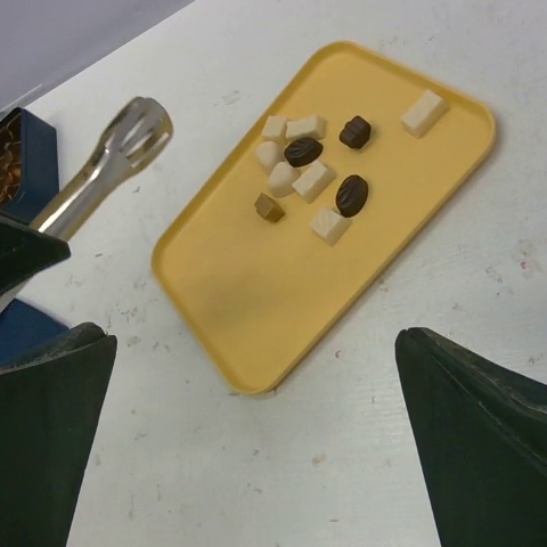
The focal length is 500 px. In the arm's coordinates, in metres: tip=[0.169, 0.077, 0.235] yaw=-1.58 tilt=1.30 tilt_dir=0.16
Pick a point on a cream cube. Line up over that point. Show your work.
Cream cube: pixel (427, 108)
Spot straight below the gripper: (441, 408)
Gap right in the image: about 0.023 m (measured in the arm's xy plane; from this camera angle, the point appears left of the landing spot)
Gap up in the image: about 0.233 m
Image right, in the arm's axes = (cos(yaw), sin(yaw)) = (cos(-1.58), sin(-1.58)) = (-0.009, -1.000)
Image up, in the arm's axes = (-sin(yaw), cos(yaw)) = (1.000, -0.009)
Move = gap right * image right + gap up * image up = 0.023 * (-0.009, -1.000) + 0.233 * (1.000, -0.009) = (0.233, -0.025) m
New position = tip + move = (0.169, 0.077) + (0.233, -0.025) = (0.402, 0.052) m
Length of the move = sqrt(0.233^2 + (-0.025)^2) = 0.234 m
Lined up before the move (within 0.02 m)? 0.234 >= 0.02, so no
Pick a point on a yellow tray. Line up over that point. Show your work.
Yellow tray: pixel (260, 284)
Spot straight below the gripper: (441, 408)
Gap right in the image: about -0.147 m
Gap up in the image: about 0.120 m
Image right, in the arm's axes = (cos(yaw), sin(yaw)) = (cos(-1.58), sin(-1.58)) = (-0.009, -1.000)
Image up, in the arm's axes = (-sin(yaw), cos(yaw)) = (1.000, -0.009)
Move = gap right * image right + gap up * image up = -0.147 * (-0.009, -1.000) + 0.120 * (1.000, -0.009) = (0.121, 0.146) m
New position = tip + move = (0.169, 0.077) + (0.121, 0.146) = (0.290, 0.223) m
Length of the move = sqrt(0.121^2 + 0.146^2) = 0.190 m
Lined up before the move (within 0.02 m)? 0.190 >= 0.02, so no
